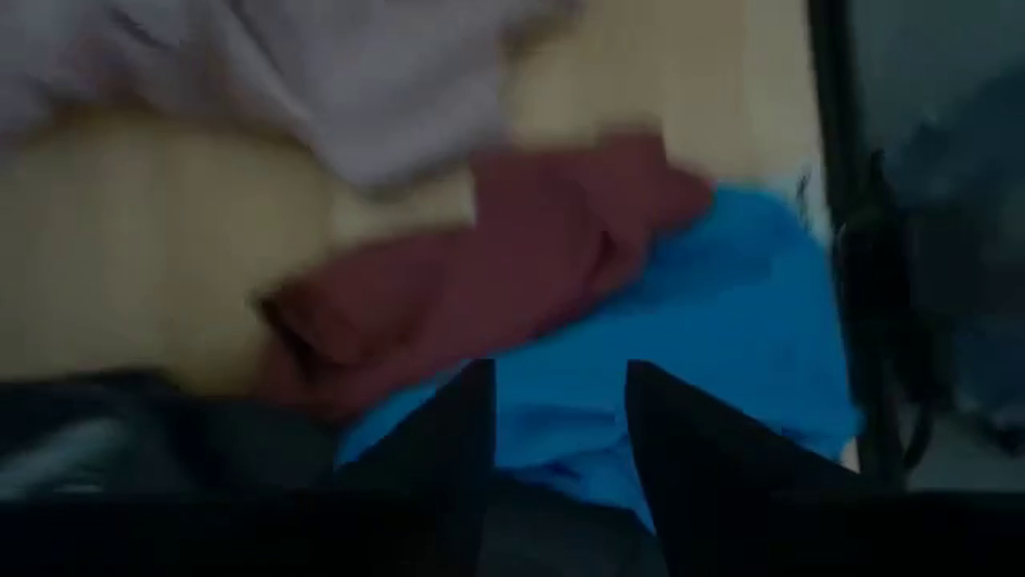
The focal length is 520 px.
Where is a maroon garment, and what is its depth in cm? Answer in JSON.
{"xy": [422, 303], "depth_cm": 21.6}
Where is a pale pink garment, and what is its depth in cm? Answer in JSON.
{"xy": [369, 74], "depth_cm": 23.1}
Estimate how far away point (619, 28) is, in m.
0.261
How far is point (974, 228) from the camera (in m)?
0.191
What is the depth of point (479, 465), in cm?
8.3
